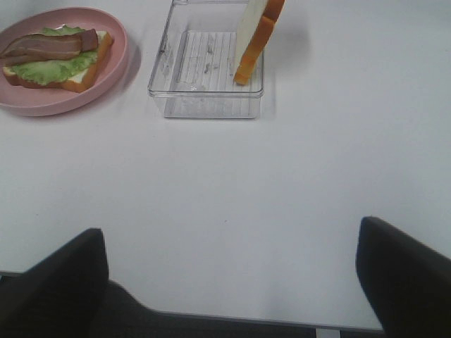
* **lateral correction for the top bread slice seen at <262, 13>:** Right 45 mm
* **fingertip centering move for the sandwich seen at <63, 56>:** Left 199 mm, then up 29 mm
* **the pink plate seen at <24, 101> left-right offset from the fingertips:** Left 250 mm
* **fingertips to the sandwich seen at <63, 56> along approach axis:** 374 mm
